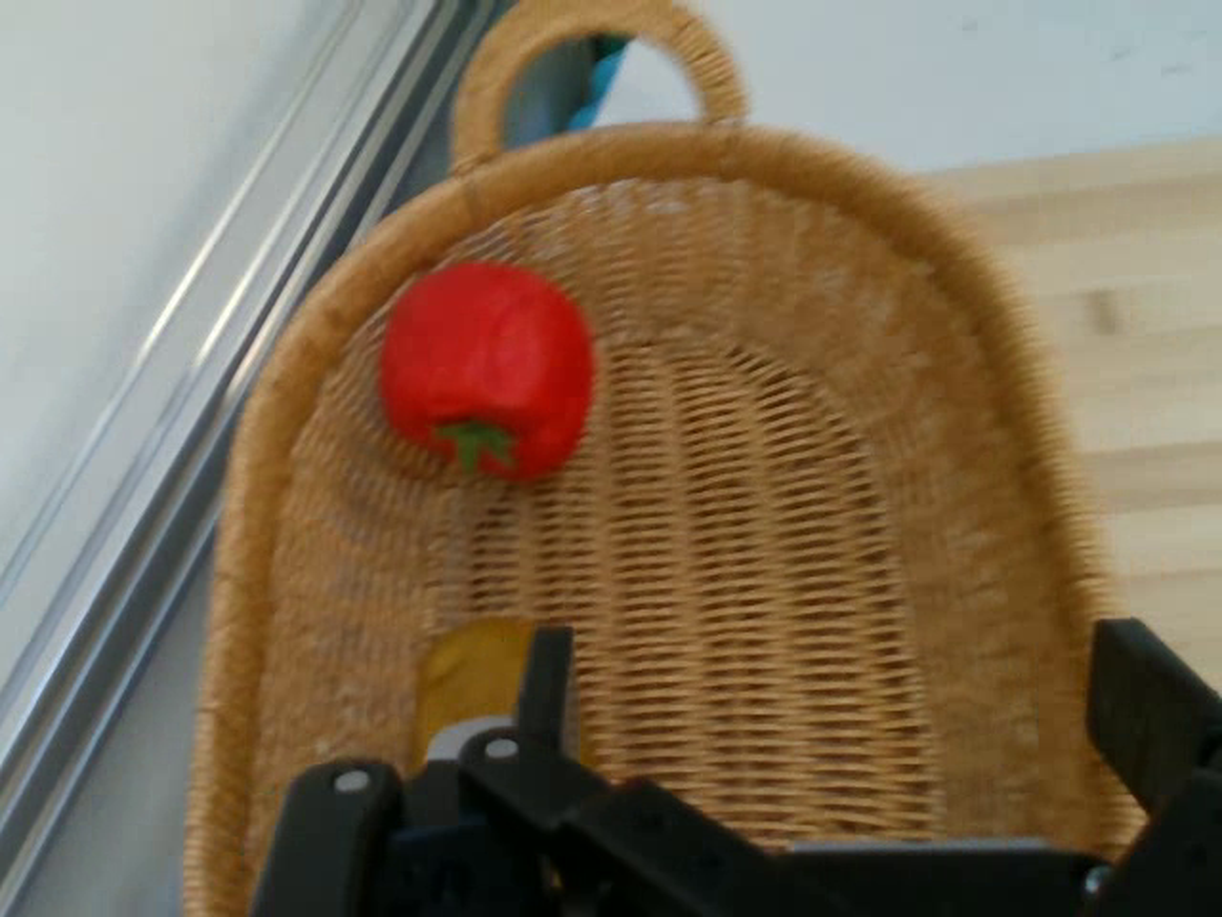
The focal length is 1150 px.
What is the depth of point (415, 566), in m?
0.417
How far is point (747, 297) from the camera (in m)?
0.431
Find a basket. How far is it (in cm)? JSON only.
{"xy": [812, 535], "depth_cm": 39.9}
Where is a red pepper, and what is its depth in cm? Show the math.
Location: (485, 352)
Opposite edges: (385, 342), (591, 391)
Size in pixels = sqrt((591 - 385)^2 + (391 - 342)^2) = 212 px
Physical size ≈ 7.3 cm
Depth = focal length * physical size / size in pixels = 1150 * 7.3 / 212 = 39.6 cm
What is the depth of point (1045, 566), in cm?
33.0
